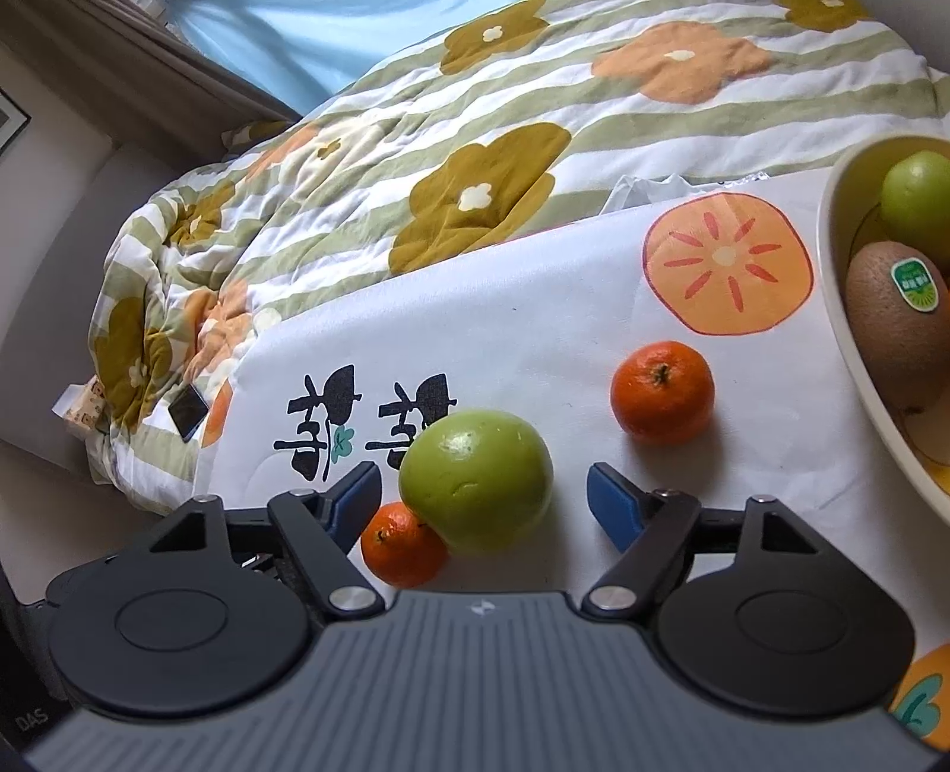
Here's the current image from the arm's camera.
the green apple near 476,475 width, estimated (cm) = 4.9
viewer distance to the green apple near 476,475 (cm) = 13.7
